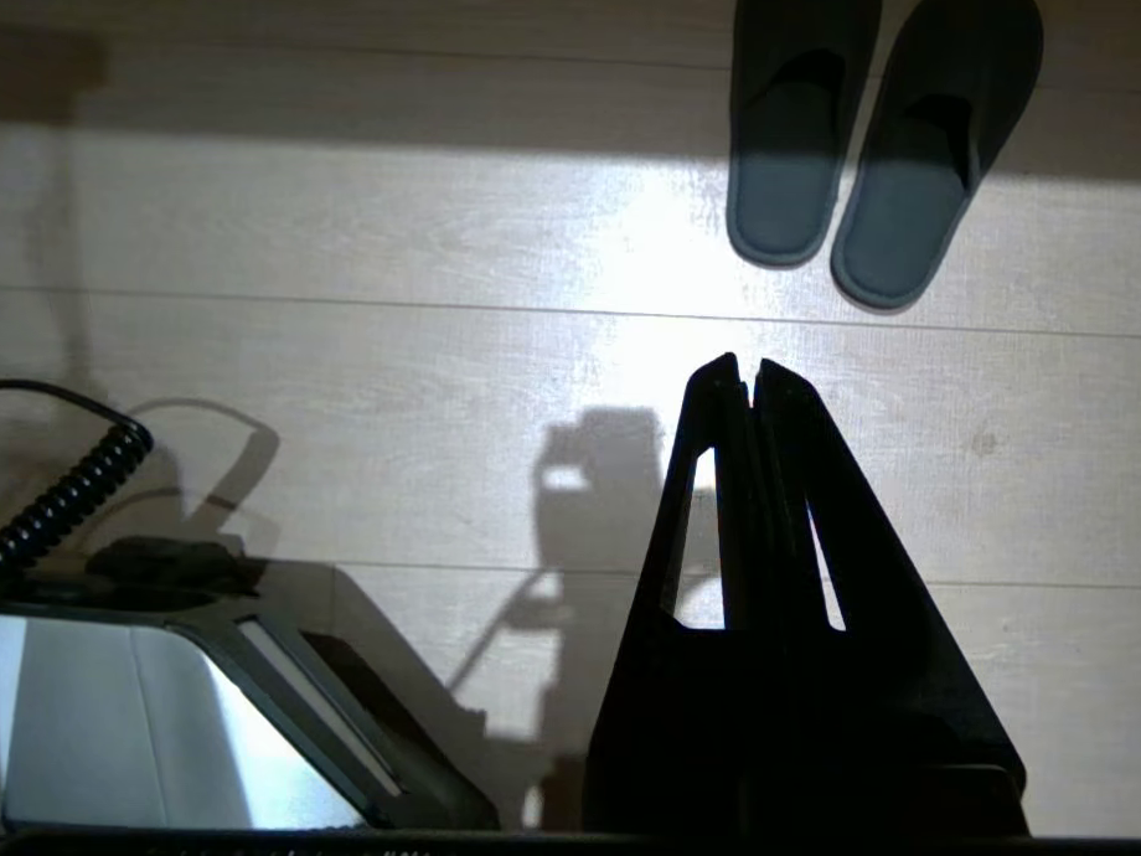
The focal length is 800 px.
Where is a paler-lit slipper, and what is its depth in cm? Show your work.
Pixel: (966, 51)
Edge pixels: (873, 114), (990, 165)
Apparent size = √((990 − 873)² + (165 − 114)²) = 128 px
Real size ≈ 9.7 cm
Depth = focal length × real size ÷ apparent size = 800 × 9.7 ÷ 128 = 60.6 cm
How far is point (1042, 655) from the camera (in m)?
0.614
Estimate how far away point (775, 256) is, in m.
0.611
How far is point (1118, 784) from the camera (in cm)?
61.1
